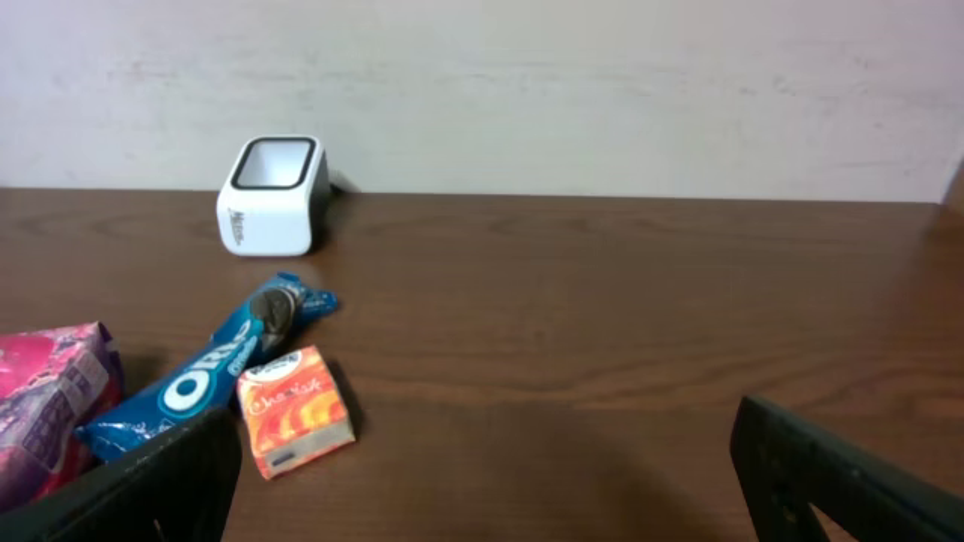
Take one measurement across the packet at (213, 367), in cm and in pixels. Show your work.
True span: about 17.2 cm
Edge pixels: (98, 457), (314, 290)
Span in pixels = sqrt((314 - 98)^2 + (457 - 290)^2) = 273 px
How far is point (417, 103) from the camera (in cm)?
55.6
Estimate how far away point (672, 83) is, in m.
0.533
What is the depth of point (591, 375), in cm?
33.8
